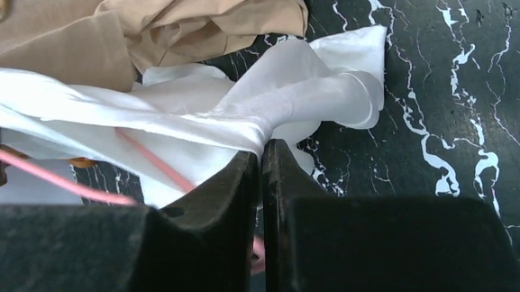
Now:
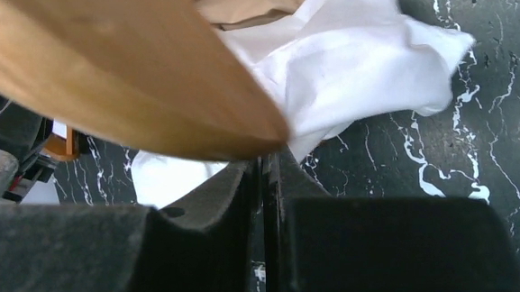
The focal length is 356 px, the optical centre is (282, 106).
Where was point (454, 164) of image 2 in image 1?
[457, 132]
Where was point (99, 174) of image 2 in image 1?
[117, 178]
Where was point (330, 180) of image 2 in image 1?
[333, 161]
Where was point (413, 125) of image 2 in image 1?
[410, 95]
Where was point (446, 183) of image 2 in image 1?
[451, 153]
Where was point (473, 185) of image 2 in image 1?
[480, 152]
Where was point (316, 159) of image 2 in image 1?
[317, 142]
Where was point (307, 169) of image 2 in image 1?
[310, 153]
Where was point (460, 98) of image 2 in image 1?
[455, 61]
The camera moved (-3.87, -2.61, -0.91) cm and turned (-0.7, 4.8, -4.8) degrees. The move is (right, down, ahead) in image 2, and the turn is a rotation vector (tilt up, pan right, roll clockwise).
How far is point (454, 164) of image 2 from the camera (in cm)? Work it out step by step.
Same point in image 1: (457, 132)
Lens distortion: small
Without the rotation = (457, 132) rotated by (0.7, -4.8, 4.8) degrees = (419, 140)
Disparity in x = 419 − 454 = -35 px
Pixels from centre = 419 − 282 = 137 px
Depth = (focal length × move right − pixels from centre × move ahead) / disparity = (356 × (-3.87) − 137 × (-0.91)) / (-35) = (-1377.72 − (-124.67)) / (-35) = -1253.05 / (-35) = 35.8 cm
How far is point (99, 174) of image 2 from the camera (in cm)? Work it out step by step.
Same point in image 1: (117, 178)
Lens distortion: small
Without the rotation = (117, 178) rotated by (0.7, -4.8, 4.8) degrees = (74, 161)
Disparity in x = 74 − 99 = -25 px
Pixels from centre = 74 − 282 = -208 px
Depth = (focal length × move right − pixels from centre × move ahead) / disparity = (356 × (-3.87) − (-208) × (-0.91)) / (-25) = (-1377.72 − 189.28) / (-25) = -1567 / (-25) = 62.7 cm
